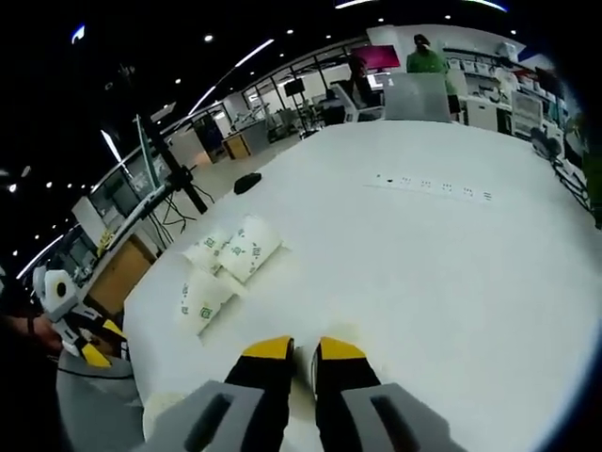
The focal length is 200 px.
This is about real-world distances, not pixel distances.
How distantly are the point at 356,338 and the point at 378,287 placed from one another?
2.51 inches

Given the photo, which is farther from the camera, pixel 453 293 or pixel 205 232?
pixel 205 232

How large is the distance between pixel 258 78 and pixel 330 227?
20.527 feet

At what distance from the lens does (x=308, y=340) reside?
18.9 centimetres

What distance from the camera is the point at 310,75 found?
3.592 meters

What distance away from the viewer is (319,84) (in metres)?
3.666

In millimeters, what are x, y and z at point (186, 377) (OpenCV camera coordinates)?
(-156, 186, 184)

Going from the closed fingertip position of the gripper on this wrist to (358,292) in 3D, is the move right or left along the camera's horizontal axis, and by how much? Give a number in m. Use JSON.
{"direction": "right", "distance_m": 0.053}

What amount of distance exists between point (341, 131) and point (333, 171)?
0.438m

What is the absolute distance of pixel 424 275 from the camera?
194 millimetres

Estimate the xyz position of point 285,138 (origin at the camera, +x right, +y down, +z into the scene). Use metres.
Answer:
(-0.437, -2.576, 4.612)

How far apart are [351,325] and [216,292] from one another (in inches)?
6.65

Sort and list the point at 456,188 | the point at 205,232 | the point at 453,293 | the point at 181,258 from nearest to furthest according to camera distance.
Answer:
the point at 453,293
the point at 456,188
the point at 181,258
the point at 205,232

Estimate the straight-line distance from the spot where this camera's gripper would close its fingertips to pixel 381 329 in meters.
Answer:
0.087

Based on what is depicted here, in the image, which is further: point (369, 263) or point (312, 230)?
point (312, 230)

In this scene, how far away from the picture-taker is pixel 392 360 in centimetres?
14.4

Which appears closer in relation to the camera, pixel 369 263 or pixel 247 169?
pixel 369 263

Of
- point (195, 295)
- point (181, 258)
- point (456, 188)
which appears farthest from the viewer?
point (181, 258)

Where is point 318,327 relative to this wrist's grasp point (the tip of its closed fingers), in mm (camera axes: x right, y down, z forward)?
(6, 39, 70)

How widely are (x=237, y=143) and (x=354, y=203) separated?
4.885 metres

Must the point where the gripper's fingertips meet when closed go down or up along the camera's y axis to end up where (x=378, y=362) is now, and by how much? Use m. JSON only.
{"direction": "down", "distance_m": 0.059}

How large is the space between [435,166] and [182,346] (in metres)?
0.589

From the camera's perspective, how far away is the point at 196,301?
0.713ft

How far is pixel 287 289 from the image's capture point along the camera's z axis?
0.821ft

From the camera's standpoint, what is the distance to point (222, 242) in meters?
0.316

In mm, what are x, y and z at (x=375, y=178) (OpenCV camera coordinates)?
(153, -127, 379)

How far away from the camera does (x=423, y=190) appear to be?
30.1 centimetres
